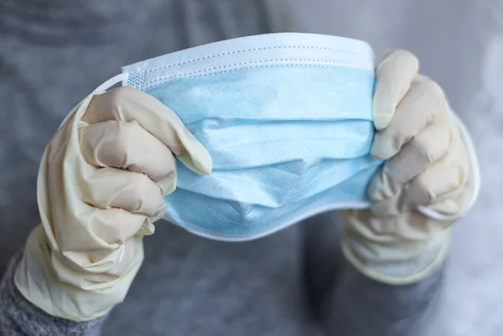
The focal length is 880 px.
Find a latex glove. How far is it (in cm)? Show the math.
Pixel: (410, 178)
Opposite edges: (398, 282), (415, 57)
Size in pixels = √((415 - 398)² + (282 - 57)²) = 226 px
Real size ≈ 15.2 cm
Distance = focal length · real size / size in pixels = 880 · 15.2 / 226 = 59.2 cm
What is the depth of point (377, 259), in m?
0.635
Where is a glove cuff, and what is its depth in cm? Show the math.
Pixel: (63, 292)
Opposite edges: (16, 270), (123, 297)
Size in pixels = √((123 - 16)² + (297 - 270)²) = 110 px
Real size ≈ 6.9 cm
Distance = focal length · real size / size in pixels = 880 · 6.9 / 110 = 55.2 cm
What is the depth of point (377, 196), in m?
0.598
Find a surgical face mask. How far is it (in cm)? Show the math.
Pixel: (267, 129)
Opposite edges: (96, 89), (373, 127)
Size in pixels = √((373 - 96)² + (127 - 89)²) = 280 px
Real size ≈ 17.2 cm
Distance = focal length · real size / size in pixels = 880 · 17.2 / 280 = 54.1 cm
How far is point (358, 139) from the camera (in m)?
0.563
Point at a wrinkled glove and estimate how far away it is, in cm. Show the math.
Pixel: (101, 200)
Opposite edges: (51, 314), (150, 96)
Size in pixels = √((150 - 51)² + (314 - 96)²) = 239 px
Real size ≈ 13.9 cm
Distance = focal length · real size / size in pixels = 880 · 13.9 / 239 = 51.2 cm
